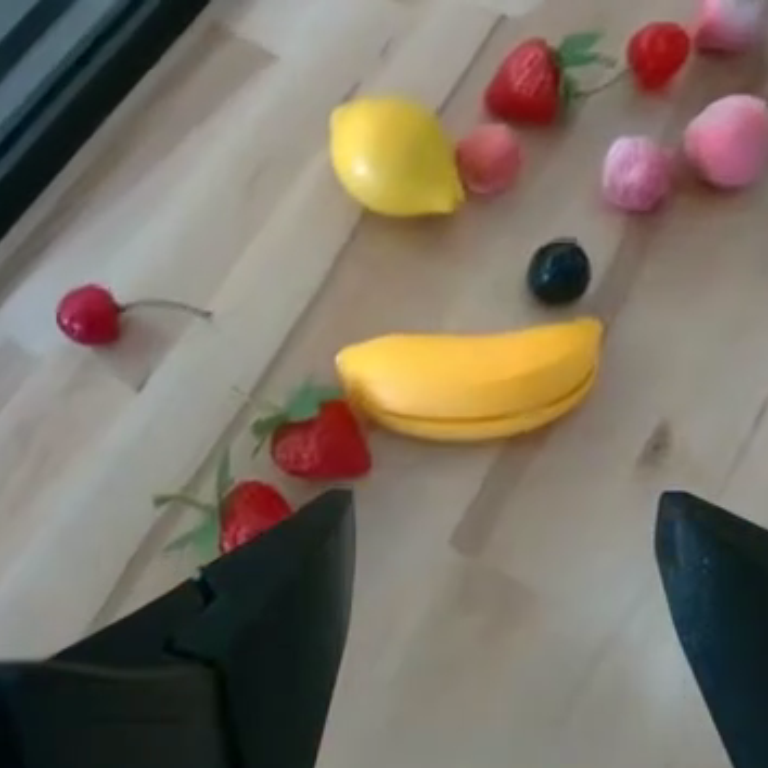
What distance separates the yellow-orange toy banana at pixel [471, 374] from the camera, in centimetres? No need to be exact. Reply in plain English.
Close to 23 centimetres.

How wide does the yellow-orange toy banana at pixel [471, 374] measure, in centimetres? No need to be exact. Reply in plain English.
It measures about 4 centimetres.

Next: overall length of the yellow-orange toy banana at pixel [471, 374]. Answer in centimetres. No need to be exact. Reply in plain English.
Estimated 9 centimetres.

